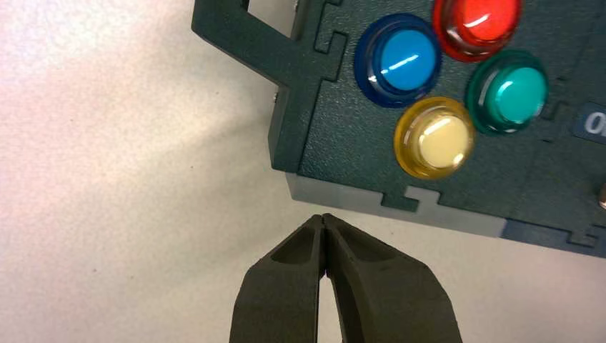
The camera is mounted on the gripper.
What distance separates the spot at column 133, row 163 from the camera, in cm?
20 cm from the camera.
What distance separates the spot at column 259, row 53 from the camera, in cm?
12 cm from the camera.
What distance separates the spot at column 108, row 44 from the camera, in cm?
18 cm from the camera.
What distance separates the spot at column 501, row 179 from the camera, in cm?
14 cm from the camera.
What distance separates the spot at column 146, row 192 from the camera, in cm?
21 cm from the camera.
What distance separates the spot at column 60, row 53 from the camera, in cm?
18 cm from the camera.
